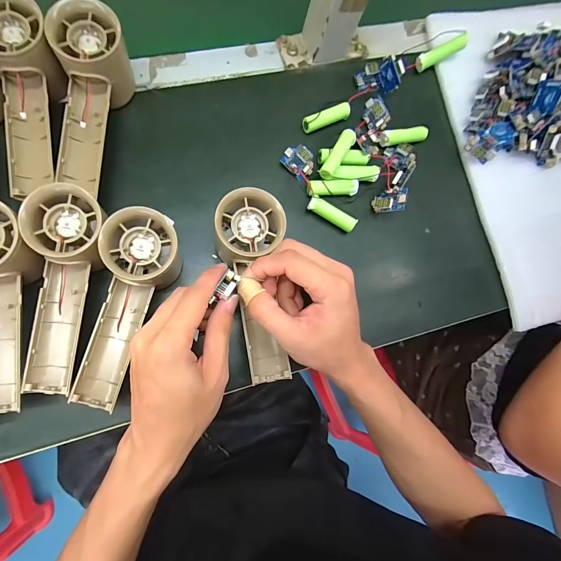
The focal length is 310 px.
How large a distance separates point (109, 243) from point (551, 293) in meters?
0.44

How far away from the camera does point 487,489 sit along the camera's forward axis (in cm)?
30.5

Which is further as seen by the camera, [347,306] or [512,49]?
[512,49]

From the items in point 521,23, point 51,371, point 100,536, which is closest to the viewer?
point 100,536

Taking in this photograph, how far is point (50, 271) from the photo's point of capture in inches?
9.04

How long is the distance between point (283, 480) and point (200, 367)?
240 mm

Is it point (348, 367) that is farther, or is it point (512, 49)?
point (512, 49)

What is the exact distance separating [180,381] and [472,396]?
1.507 feet

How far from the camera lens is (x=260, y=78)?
34.5 centimetres

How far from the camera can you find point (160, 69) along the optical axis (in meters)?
0.32

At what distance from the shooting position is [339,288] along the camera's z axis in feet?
0.71

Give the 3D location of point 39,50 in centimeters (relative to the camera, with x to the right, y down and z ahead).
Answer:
(-19.6, -18.5, 24.8)

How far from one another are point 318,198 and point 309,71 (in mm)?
150

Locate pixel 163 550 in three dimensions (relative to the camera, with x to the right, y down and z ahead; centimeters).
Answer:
(-12.1, 27.9, 28.3)

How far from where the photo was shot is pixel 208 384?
0.648 ft

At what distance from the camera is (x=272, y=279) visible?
0.24 m

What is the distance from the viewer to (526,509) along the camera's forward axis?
1.17 metres

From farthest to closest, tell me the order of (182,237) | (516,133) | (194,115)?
(516,133) > (194,115) > (182,237)

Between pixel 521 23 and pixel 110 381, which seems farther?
pixel 521 23

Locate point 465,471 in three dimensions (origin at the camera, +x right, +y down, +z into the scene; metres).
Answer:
(0.180, 0.190, 0.306)

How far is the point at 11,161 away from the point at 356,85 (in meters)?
0.34

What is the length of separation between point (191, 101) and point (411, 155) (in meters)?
0.23

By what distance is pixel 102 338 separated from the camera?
23.3 centimetres
